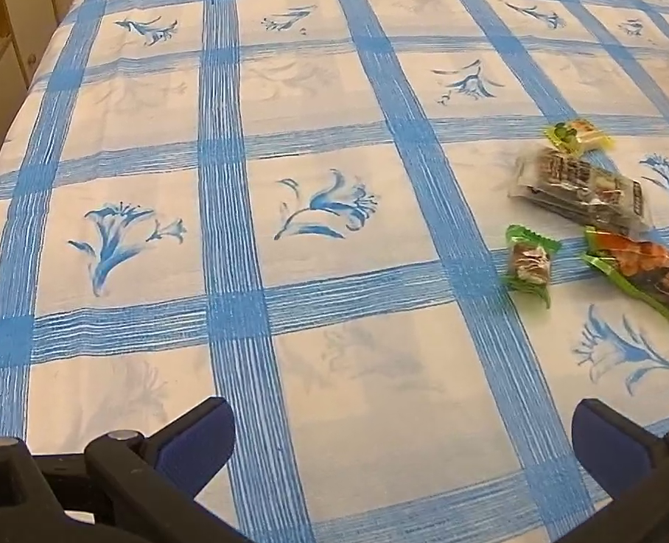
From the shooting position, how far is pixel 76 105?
1.128 ft

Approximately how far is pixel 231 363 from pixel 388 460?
79mm

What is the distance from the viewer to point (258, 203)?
0.293m

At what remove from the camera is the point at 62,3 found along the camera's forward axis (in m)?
1.242

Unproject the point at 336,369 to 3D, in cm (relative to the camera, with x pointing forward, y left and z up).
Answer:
(23.6, 0.0, -4.2)

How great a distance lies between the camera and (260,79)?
0.362 meters

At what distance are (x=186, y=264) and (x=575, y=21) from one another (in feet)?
1.410

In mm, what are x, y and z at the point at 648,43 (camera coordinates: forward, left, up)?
(450, -307, 231)

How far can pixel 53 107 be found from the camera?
34.3 cm

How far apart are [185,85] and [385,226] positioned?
0.183 meters

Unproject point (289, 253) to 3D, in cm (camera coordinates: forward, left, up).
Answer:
(27.4, 2.2, 0.9)

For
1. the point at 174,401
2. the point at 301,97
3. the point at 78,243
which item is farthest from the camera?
the point at 301,97

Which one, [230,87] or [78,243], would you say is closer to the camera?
[78,243]

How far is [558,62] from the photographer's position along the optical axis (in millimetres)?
404

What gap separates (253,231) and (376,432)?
12.1 cm

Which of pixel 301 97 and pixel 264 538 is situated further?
pixel 301 97

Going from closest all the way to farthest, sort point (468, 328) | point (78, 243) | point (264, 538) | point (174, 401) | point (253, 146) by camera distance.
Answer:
point (264, 538)
point (174, 401)
point (468, 328)
point (78, 243)
point (253, 146)

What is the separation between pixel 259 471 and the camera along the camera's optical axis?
0.684 feet

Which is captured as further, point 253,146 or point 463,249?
point 253,146

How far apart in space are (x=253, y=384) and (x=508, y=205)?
173 millimetres

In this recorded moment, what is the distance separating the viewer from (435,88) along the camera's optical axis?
365mm

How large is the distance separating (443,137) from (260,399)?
7.84 inches

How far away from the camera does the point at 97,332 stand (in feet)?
0.794
